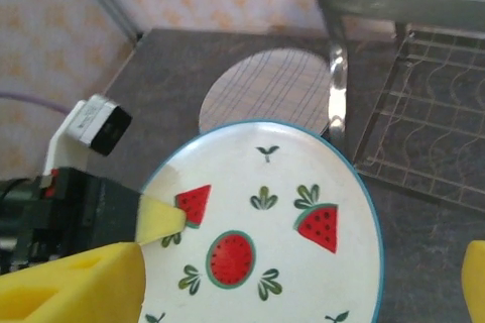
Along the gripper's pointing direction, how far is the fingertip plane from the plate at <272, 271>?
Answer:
Depth-wise, along the approach, the plate at <272, 271> lies in front of the fingers by 13.2 cm.
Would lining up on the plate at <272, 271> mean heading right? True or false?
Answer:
False.
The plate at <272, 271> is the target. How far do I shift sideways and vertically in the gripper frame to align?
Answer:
In the gripper frame, pointing the fingers straight at the plate at <272, 271> calls for a shift of 2.2 cm to the left and 15.1 cm down.
